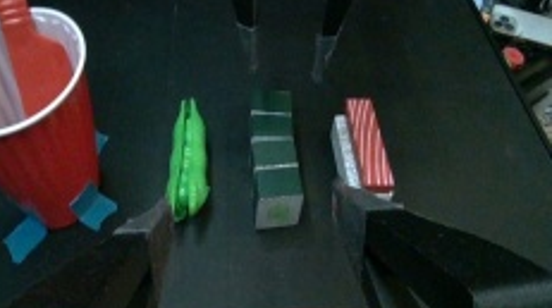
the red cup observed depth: 27.3 cm
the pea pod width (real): 3.3 cm
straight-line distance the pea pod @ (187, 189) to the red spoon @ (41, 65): 14.5 cm
